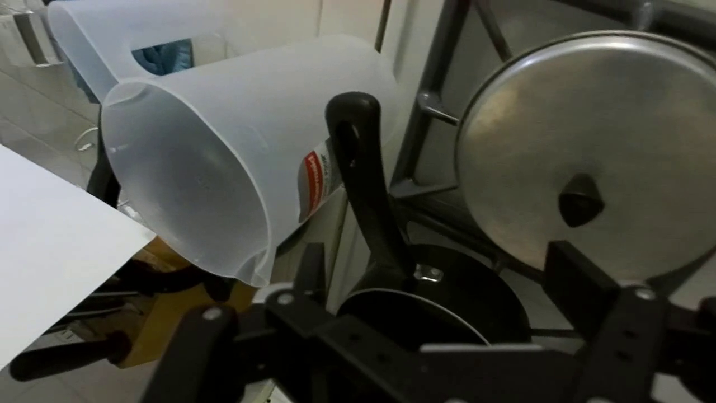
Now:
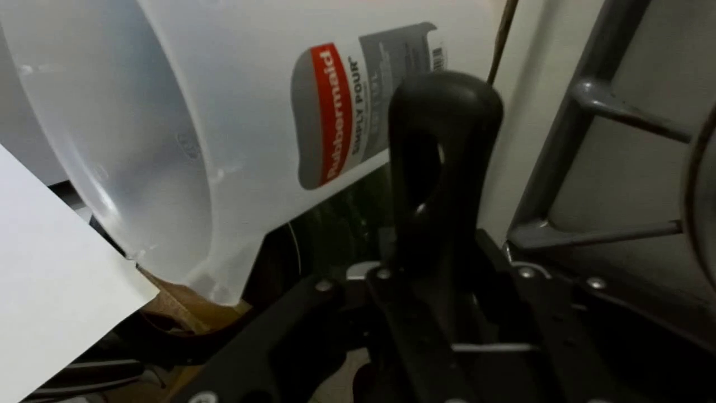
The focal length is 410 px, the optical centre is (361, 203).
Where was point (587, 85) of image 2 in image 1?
[425, 95]
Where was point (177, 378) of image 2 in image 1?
[153, 304]
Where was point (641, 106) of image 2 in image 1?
[453, 111]
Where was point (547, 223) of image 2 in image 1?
[411, 180]
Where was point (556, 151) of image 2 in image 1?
[411, 136]
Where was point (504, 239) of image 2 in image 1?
[387, 192]
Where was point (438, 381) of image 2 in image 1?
on the gripper
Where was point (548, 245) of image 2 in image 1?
[412, 195]
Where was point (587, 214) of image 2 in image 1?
[433, 174]
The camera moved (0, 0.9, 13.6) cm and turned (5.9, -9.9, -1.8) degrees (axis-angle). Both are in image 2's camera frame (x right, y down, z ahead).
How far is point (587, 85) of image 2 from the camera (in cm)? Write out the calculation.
Same point in image 1: (425, 95)
Lens distortion: small
Without the rotation = (425, 95) rotated by (-5.9, 9.9, 1.8) degrees = (501, 139)
Shift in x = 501 - 587 = -86 px
Pixels from centre = 501 - 361 = 140 px
Depth = (focal length * move right - pixels from centre * move ahead) / shift = (410 * 0 - 140 * 13.6) / (-86) = (0 - 1904) / (-86) = -1904 / (-86) = 22.1 cm
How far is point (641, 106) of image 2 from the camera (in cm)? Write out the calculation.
Same point in image 1: (453, 111)
Lens distortion: small
Without the rotation = (453, 111) rotated by (-5.9, 9.9, 1.8) degrees = (531, 155)
Shift in x = 531 - 641 = -110 px
Pixels from centre = 531 - 361 = 170 px
Depth = (focal length * move right - pixels from centre * move ahead) / shift = (410 * 0 - 170 * 13.6) / (-110) = (0 - 2312) / (-110) = -2312 / (-110) = 21.0 cm
